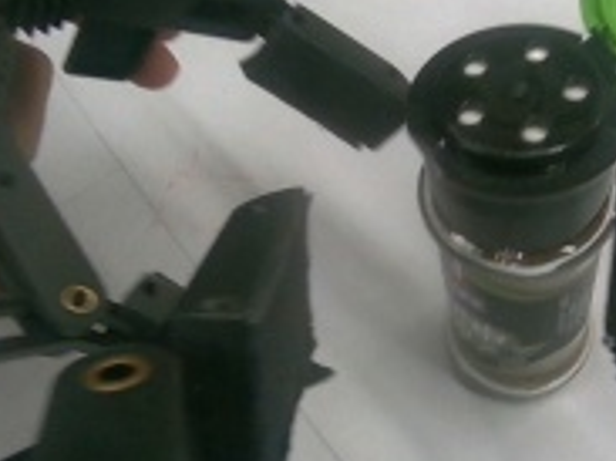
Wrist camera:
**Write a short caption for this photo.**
Gripper beside a spice jar

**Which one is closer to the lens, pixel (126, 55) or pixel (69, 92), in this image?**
Pixel (126, 55).

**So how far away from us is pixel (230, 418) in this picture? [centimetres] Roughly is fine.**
7 centimeters.

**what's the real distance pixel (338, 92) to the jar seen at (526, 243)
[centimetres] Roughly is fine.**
7 centimeters.

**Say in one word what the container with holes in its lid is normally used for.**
Seasoning

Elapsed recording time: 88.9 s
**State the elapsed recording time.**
88.9 seconds

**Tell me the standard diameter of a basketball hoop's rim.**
A standard basketball rim is 18 inches (about 46 cm) across on the inside.

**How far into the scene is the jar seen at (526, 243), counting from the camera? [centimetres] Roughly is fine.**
13 centimeters.

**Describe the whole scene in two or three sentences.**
A glass jar with a black lid that has holes in it stands on a pale surface at the right. The dark jaws of a gripper reach in from the left, and part of a bright green object shows in the top right corner.

